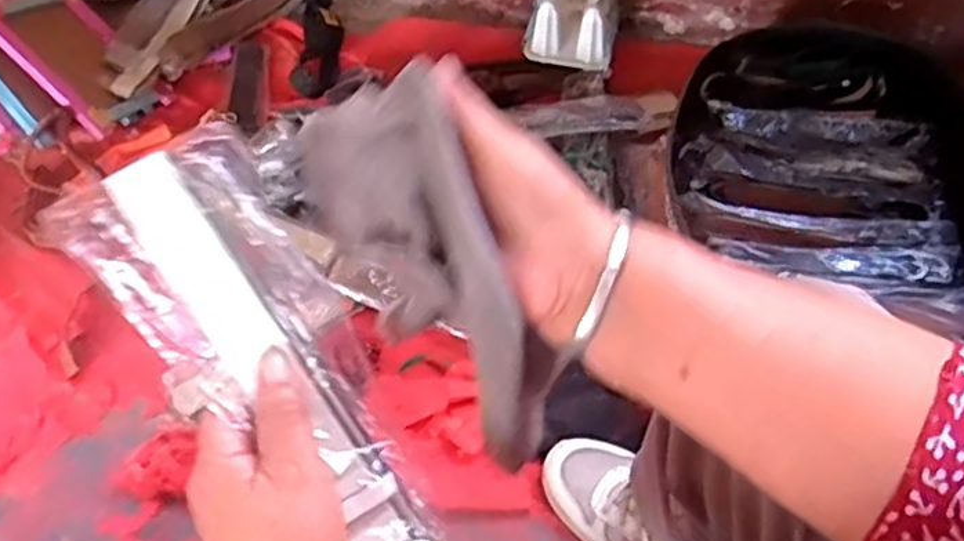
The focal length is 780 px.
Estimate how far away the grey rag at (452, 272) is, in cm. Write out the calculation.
Opposite edges: (352, 94), (526, 463)
Physical span ≈ 19.8 cm
Span in pixels = sqrt((526 - 352)^2 + (463 - 94)^2) = 408 px
Depth = focal length * physical span / span in pixels = 780 * 19.8 / 408 = 37.9 cm
